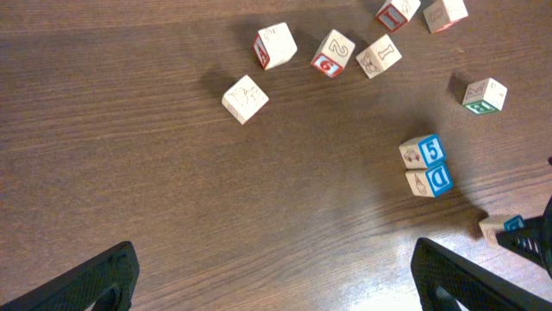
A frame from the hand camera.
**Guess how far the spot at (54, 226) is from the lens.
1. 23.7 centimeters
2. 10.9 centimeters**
1

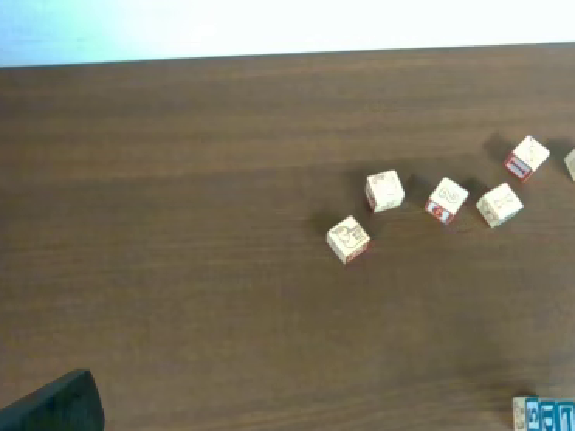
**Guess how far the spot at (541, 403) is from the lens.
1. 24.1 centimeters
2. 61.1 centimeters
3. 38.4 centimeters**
3

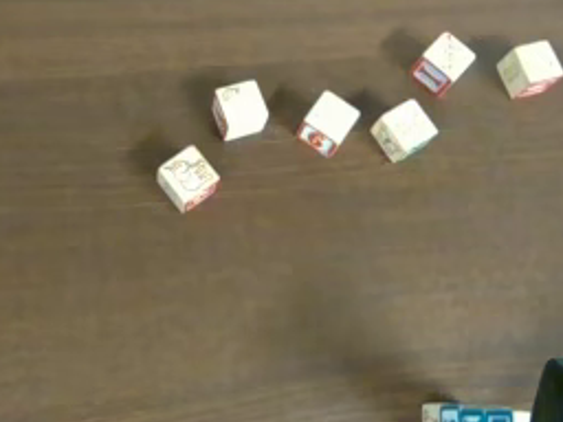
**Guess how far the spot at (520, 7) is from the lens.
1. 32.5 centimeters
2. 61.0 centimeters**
2

